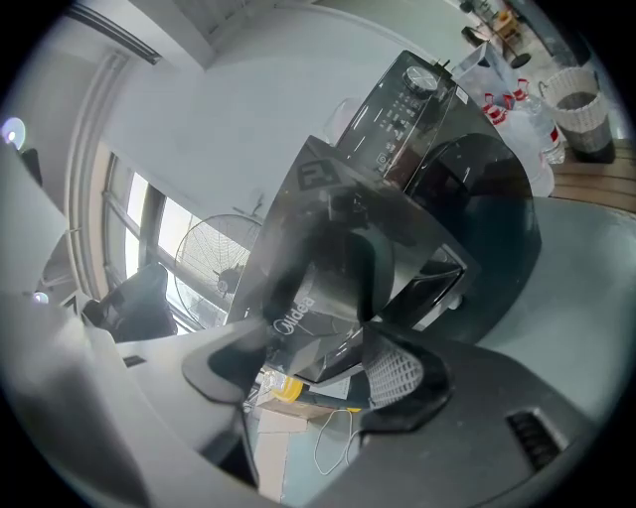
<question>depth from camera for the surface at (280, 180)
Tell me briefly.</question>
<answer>It's 929 mm away.</answer>
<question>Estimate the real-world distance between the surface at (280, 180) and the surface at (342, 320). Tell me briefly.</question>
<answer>It's about 1013 mm.</answer>
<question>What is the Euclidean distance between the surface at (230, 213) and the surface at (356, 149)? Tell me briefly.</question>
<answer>approx 1045 mm</answer>
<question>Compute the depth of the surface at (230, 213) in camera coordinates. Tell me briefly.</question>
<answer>Looks like 989 mm.</answer>
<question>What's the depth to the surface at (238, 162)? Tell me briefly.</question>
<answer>About 894 mm from the camera.</answer>
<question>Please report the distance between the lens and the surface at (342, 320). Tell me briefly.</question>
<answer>Depth: 88 mm.</answer>
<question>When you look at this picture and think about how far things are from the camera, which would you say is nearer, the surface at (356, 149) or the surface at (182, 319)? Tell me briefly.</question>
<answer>I'd say the surface at (356, 149).</answer>
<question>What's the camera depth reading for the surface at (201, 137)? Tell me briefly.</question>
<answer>I'd say 828 mm.</answer>
